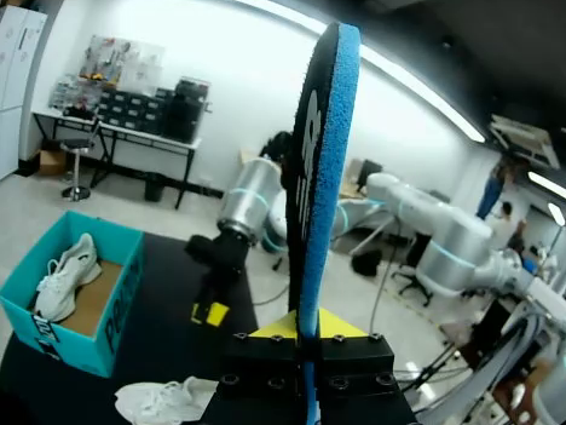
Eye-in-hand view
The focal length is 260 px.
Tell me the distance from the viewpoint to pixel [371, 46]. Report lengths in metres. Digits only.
2.38
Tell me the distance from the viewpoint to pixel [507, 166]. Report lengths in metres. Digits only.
3.17
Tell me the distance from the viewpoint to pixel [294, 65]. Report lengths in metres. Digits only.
2.77
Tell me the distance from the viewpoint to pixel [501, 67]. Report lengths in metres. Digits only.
2.05
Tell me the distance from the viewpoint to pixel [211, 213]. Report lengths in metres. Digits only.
3.00
